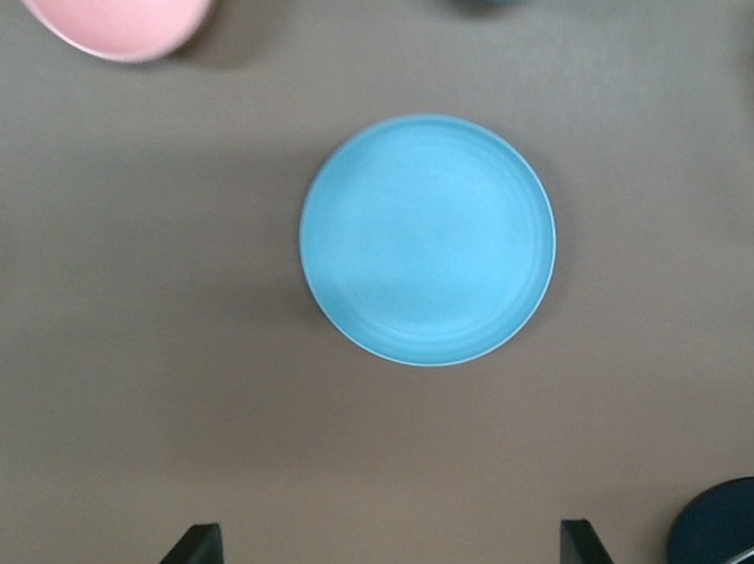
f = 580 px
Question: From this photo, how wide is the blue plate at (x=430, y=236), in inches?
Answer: Around 8.0 inches

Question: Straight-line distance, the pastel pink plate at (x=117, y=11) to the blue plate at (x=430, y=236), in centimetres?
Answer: Around 27.5 centimetres

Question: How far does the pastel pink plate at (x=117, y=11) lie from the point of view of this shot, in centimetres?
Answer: Around 40.2 centimetres

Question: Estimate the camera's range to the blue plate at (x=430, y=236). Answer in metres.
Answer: Around 0.465 metres

